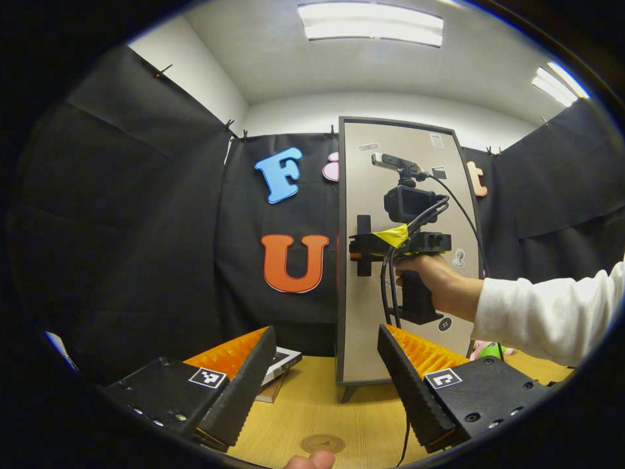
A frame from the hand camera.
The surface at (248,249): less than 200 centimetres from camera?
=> yes
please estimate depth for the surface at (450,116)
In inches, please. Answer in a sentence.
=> The camera sees the surface at (450,116) at a depth of 52.0 inches.
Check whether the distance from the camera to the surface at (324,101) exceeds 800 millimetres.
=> yes
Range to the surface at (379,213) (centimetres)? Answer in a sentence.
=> The distance from the camera to the surface at (379,213) is 46.2 centimetres.
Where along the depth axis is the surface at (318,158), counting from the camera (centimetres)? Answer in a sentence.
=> The distance from the camera to the surface at (318,158) is 109.4 centimetres.
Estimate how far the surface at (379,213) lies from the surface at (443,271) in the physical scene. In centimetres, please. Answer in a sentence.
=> As the crow flies, the surface at (443,271) to the surface at (379,213) is 25.7 centimetres.
